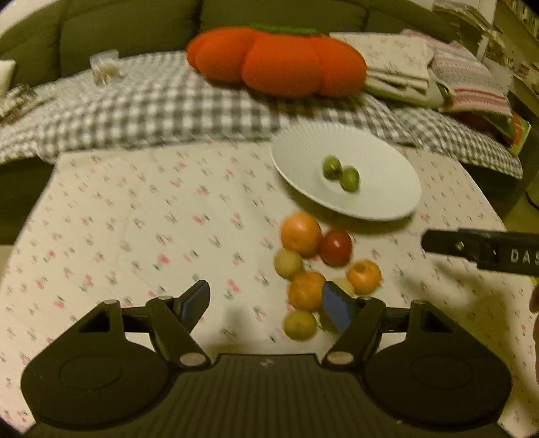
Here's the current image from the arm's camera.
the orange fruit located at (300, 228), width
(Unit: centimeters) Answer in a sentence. My estimate is 4.1 cm.
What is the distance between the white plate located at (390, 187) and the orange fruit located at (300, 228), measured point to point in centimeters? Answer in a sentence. It comes to 17.3 cm.
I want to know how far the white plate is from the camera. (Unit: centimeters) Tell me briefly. Close to 31.8 cm.
